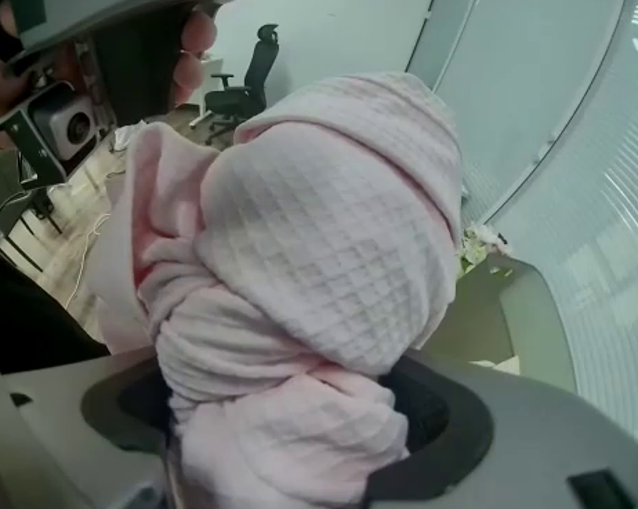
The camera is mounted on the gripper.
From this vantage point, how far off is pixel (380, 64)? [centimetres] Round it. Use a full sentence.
From where the picture was taken, pixel (380, 64) is about 175 cm away.
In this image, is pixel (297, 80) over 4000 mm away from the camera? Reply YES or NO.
NO
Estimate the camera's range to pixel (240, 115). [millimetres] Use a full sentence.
In this image, the depth of pixel (240, 115) is roughly 1602 mm.
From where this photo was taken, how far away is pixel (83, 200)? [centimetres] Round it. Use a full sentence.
Pixel (83, 200) is at a depth of 98 cm.
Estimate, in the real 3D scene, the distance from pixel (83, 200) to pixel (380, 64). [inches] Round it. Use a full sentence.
From pixel (83, 200) to pixel (380, 64) it is 123 in.
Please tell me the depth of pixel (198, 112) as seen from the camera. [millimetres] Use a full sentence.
The range from the camera to pixel (198, 112) is 2110 mm.
